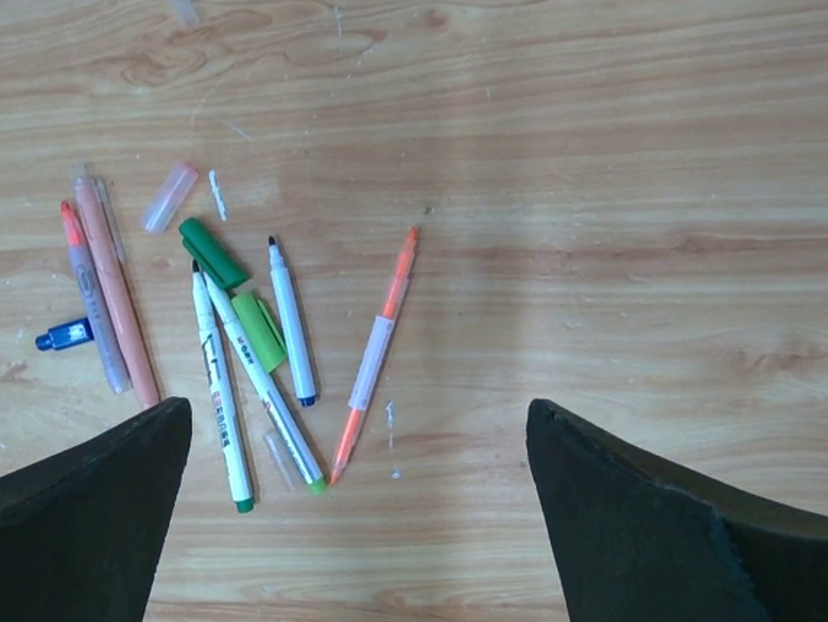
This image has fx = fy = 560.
Q: Which direction, left or right, is a sideways-moving arm going if it passes over the dark green cap at (216, 261) before the blue cap at (71, 333)?
(A) right
(B) left
A: (B) left
Q: Taking x as the pixel column, increasing rightward, which object would argmin over x return: the blue cap at (71, 333) or the dark green cap at (216, 261)?
(A) the blue cap
(B) the dark green cap
A: (A) the blue cap
